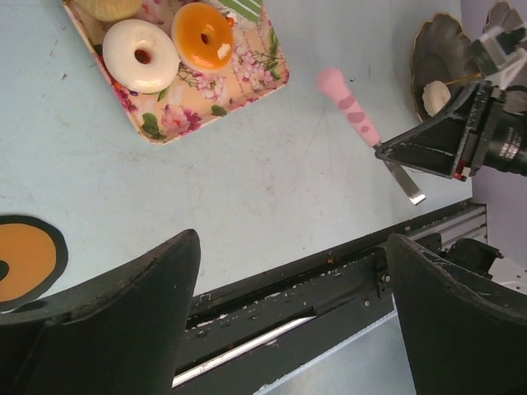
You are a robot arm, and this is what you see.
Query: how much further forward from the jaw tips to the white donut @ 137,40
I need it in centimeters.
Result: 24.4 cm
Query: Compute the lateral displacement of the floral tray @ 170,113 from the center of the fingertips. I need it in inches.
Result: 5.2 in to the left
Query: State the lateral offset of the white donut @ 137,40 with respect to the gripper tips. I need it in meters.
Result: 0.146 m to the left
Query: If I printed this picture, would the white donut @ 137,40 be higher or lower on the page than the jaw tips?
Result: Higher
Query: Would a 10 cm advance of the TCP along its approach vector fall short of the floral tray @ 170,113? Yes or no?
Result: Yes
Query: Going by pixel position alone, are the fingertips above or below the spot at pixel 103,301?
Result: Above
